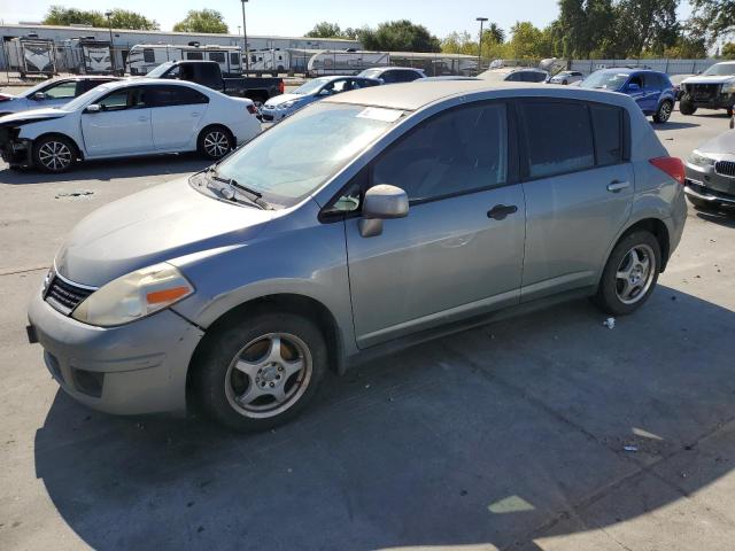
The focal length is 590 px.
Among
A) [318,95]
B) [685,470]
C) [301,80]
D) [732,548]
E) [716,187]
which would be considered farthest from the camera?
[301,80]

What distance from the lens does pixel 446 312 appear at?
3.67 metres

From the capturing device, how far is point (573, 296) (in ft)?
14.3

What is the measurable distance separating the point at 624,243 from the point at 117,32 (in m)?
62.1

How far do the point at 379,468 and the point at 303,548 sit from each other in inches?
23.9

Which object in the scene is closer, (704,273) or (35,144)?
(704,273)

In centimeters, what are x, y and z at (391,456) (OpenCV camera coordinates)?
(12, 93, 305)

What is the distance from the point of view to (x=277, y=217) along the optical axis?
3094 mm

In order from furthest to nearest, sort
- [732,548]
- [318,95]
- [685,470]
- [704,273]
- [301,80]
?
[301,80] → [318,95] → [704,273] → [685,470] → [732,548]

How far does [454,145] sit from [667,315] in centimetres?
253

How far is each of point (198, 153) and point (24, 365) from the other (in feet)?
29.6

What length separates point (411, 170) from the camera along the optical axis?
11.3 ft

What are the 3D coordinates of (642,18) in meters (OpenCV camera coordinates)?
(35.74, -33.35, 77.25)

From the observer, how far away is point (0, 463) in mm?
2971

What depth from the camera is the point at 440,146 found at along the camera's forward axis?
11.7ft

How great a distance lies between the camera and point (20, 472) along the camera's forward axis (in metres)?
2.91

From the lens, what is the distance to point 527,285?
13.2 ft

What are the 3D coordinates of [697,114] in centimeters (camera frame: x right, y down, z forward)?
(1341, -655, 2414)

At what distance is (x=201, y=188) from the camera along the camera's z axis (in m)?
3.82

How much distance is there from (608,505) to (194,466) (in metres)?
1.99

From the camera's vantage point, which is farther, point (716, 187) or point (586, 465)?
point (716, 187)

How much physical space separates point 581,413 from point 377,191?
1762 mm

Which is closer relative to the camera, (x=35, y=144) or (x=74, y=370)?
(x=74, y=370)
